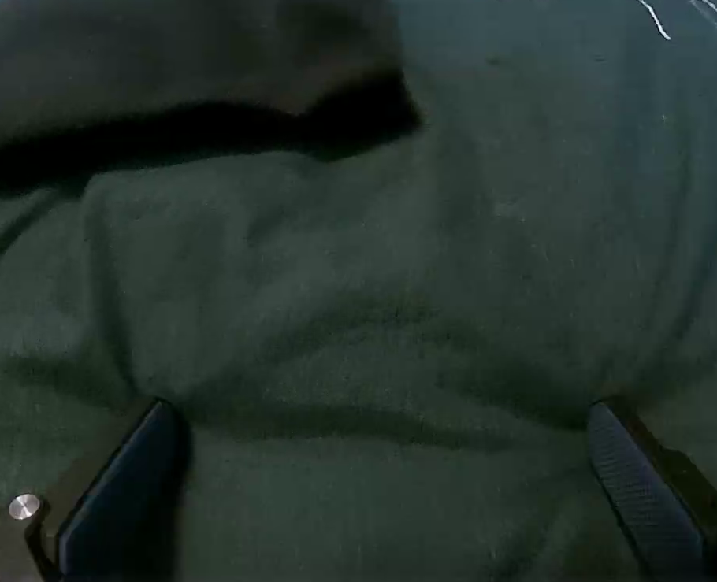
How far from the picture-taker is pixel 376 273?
0.383ft

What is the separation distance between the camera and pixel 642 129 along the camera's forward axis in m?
0.132

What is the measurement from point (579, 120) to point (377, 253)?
0.082 meters

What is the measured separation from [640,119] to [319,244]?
0.113 metres

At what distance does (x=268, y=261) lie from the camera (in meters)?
0.122

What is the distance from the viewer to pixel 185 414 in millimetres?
110

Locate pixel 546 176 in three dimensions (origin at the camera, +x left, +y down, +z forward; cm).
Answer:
(-5.4, -3.2, 12.9)

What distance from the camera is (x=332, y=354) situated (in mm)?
111

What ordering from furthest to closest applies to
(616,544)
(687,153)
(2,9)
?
(2,9) → (687,153) → (616,544)

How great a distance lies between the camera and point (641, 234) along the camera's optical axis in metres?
0.118

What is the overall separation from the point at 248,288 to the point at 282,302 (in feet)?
0.034

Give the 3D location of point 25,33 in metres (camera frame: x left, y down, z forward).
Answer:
(0.145, -0.107, 0.149)

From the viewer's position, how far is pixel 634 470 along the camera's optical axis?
0.080 meters

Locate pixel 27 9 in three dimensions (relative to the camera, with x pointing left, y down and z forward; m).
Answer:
(0.159, -0.129, 0.159)

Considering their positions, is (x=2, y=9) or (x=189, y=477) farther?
(x=2, y=9)

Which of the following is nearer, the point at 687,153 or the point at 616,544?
the point at 616,544

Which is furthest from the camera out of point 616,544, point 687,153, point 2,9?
point 2,9

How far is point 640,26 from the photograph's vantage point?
151mm

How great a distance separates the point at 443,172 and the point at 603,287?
5.4cm

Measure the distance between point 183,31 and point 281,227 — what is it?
84 millimetres

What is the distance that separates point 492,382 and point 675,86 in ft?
0.428

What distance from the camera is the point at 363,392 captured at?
0.354 feet
